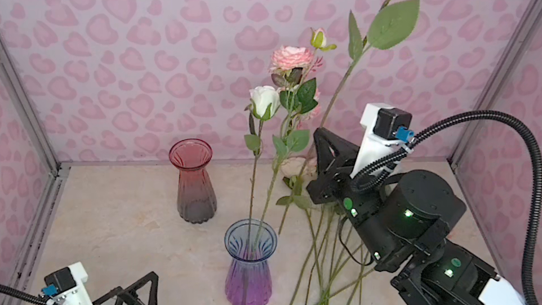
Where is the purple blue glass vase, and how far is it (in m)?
(249, 243), 0.853 m
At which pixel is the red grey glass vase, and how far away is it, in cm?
(192, 156), 99.5 cm
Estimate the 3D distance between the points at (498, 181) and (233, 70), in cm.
74.1
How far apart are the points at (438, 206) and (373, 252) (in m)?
0.103
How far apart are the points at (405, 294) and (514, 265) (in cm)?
74.1
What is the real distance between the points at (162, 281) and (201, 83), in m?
0.500
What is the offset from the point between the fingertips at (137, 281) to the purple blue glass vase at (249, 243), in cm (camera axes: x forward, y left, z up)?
17.0, -18.7, 4.4
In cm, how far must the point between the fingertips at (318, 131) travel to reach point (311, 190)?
9.9
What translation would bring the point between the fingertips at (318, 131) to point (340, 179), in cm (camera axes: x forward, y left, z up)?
-7.6, -1.2, -7.2
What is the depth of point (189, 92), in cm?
109.1
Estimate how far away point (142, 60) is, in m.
1.026
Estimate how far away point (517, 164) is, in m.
1.019
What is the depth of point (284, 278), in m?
0.982
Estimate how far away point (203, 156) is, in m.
0.983
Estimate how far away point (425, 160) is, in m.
1.252
